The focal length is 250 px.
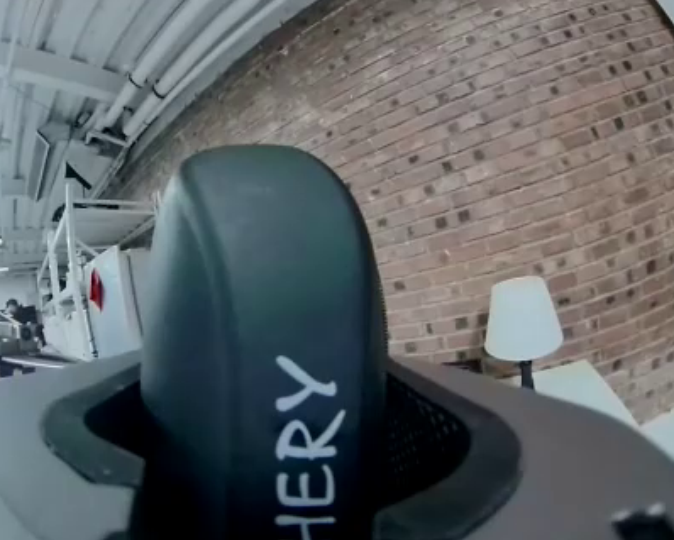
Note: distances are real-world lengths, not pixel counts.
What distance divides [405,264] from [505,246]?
13.78 inches

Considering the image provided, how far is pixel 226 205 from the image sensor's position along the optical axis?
0.195 ft

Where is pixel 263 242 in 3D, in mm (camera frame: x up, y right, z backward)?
(6, -18, -61)

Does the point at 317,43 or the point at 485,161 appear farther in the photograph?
the point at 317,43

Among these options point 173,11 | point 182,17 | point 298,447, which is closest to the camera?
point 298,447

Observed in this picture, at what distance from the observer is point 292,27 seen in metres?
0.961

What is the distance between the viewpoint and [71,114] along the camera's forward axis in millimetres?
1129

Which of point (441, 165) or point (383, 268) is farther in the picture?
point (383, 268)

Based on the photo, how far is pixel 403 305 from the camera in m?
0.981

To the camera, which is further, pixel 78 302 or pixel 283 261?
pixel 78 302

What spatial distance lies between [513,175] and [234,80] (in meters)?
1.461

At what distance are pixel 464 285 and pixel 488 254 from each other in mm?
130

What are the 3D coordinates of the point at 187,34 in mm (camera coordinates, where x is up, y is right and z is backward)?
(1459, -867, -990)

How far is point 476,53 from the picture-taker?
0.717m

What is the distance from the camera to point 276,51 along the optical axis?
101.7cm

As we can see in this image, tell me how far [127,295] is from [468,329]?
124.4cm

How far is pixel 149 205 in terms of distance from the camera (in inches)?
54.54

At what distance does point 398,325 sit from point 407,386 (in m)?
0.962

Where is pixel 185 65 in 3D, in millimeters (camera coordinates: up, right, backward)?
(1107, -779, -942)

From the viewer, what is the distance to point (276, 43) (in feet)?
3.308

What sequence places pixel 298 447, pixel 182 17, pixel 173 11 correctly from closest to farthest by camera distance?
pixel 298 447, pixel 182 17, pixel 173 11

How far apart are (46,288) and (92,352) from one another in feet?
6.578

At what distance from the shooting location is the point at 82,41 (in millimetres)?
672
